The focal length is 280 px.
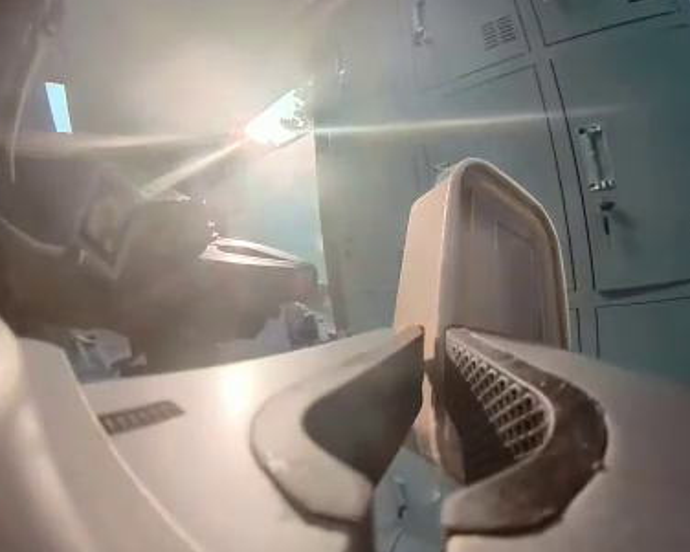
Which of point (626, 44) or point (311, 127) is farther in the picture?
point (311, 127)

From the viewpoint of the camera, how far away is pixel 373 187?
0.668 m

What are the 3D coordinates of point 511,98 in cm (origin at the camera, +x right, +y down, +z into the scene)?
(28.5, -31.5, 36.5)

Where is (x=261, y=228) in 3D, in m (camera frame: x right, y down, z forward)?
(-0.890, -0.473, 3.025)

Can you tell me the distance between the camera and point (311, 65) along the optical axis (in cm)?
197.5

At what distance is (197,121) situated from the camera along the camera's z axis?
2.712 metres

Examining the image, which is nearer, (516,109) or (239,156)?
(516,109)

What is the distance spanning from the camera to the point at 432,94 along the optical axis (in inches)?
19.19

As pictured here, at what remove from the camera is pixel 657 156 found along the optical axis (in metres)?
0.209

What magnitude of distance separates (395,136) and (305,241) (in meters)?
1.869

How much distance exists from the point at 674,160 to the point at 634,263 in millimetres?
177

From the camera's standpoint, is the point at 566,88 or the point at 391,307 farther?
the point at 391,307

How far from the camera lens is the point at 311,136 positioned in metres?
2.140

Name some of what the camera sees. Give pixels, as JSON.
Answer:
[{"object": "container", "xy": [487, 250]}]

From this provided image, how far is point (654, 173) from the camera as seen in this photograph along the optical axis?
22.1 cm

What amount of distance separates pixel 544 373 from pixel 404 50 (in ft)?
2.371

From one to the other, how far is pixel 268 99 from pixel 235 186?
3.817 ft

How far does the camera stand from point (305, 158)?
2241mm
